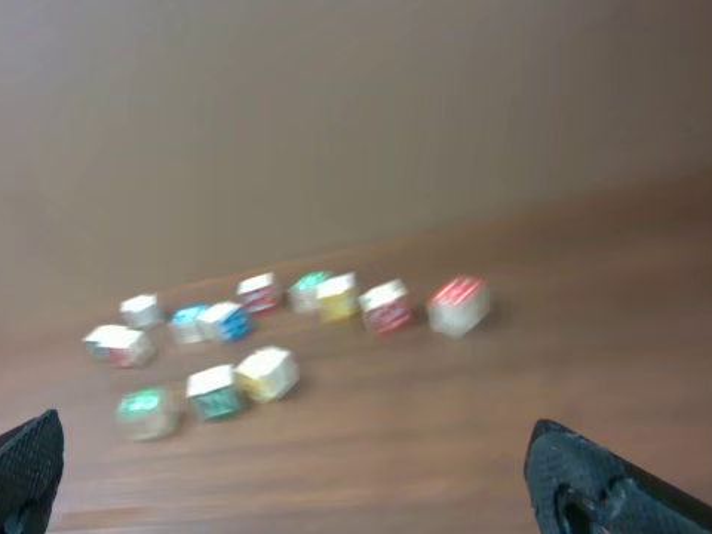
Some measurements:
How far is the small pale cube @ (459, 304) from my fingertips? Answer: 32.5 cm
